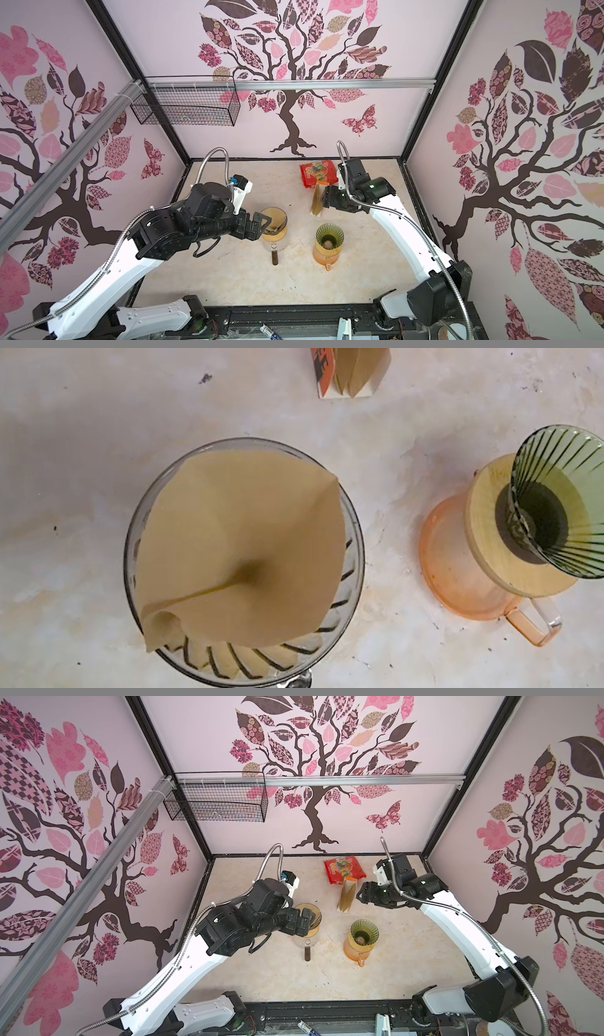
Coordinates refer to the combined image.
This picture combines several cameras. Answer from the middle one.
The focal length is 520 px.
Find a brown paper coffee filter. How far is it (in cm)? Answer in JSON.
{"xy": [243, 551], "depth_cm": 29.3}
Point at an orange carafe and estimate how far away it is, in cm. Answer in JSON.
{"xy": [459, 559], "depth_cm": 39.1}
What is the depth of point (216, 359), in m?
0.465
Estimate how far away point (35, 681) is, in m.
0.357
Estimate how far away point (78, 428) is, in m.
0.416
